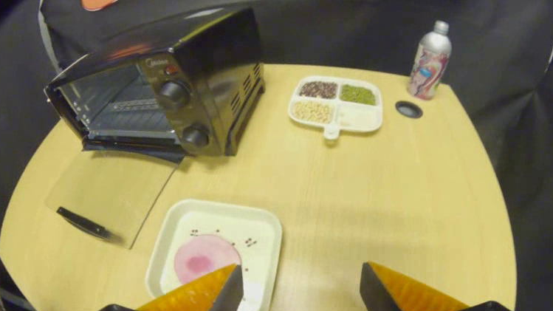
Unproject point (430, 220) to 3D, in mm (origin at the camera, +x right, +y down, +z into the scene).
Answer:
(193, 89, 243)

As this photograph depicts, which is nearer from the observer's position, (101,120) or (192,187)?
(192,187)

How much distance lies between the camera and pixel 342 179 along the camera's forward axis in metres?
0.30

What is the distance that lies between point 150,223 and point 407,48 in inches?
27.95

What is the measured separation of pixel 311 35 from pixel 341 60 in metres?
0.11

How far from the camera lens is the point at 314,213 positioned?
0.895 ft

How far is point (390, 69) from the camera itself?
569 mm

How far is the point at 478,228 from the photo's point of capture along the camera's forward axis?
22.0 centimetres

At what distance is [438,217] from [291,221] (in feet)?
0.63

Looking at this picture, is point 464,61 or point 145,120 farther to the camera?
point 464,61

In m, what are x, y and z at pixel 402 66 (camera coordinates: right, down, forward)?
(0.337, -0.289, 0.553)

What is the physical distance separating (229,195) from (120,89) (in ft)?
1.39

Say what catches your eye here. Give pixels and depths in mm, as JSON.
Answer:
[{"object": "pale wooden desk", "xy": [385, 201], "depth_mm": 271}, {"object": "white square tray", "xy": [259, 241], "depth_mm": 253}, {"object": "small metal bottle", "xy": [430, 62], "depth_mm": 345}, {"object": "black electric oven", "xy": [159, 99], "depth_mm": 241}, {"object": "round pink slice", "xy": [207, 258], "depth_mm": 243}]

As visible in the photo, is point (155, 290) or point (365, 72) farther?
point (365, 72)

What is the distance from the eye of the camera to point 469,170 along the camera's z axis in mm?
287

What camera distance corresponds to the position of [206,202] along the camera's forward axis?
0.29 m

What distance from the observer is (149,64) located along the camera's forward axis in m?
0.21

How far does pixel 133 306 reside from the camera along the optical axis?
0.655ft
